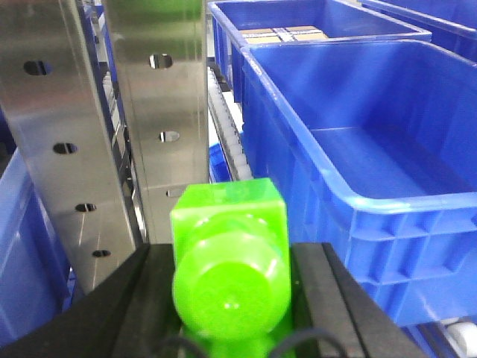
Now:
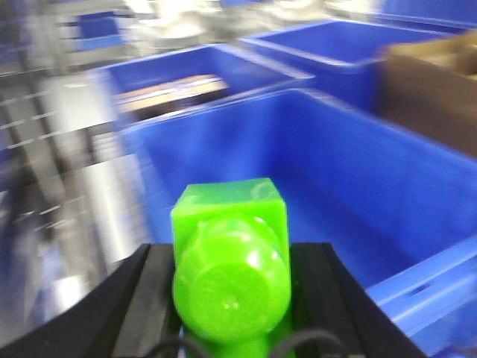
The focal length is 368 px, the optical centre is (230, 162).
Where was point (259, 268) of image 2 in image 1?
moved
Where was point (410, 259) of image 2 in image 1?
out of view
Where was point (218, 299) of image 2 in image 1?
moved
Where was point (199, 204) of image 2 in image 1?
moved
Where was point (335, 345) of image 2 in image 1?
on the gripper
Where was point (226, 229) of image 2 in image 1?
moved
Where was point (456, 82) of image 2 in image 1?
out of view
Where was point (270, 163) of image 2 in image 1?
[371, 115]
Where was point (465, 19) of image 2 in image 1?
out of view
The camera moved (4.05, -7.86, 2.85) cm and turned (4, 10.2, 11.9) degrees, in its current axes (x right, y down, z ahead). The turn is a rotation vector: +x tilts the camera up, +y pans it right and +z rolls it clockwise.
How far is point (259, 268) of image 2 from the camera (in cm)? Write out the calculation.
Same point in image 1: it moved, so can't triangulate
Depth: about 8.9 cm
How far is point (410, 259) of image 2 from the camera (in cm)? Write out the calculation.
Same point in image 1: out of view, so can't triangulate
Depth: about 48.2 cm
